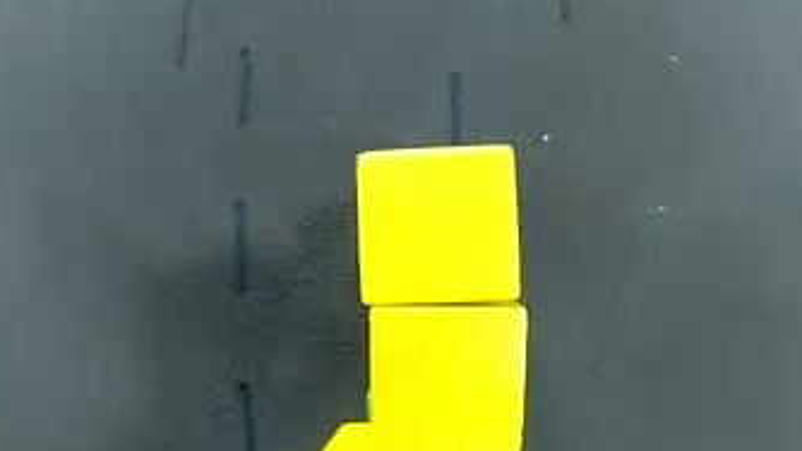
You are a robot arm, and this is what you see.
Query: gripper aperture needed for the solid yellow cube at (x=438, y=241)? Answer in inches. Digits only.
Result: 1.2
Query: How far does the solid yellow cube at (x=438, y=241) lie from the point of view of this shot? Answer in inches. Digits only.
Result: 3.7
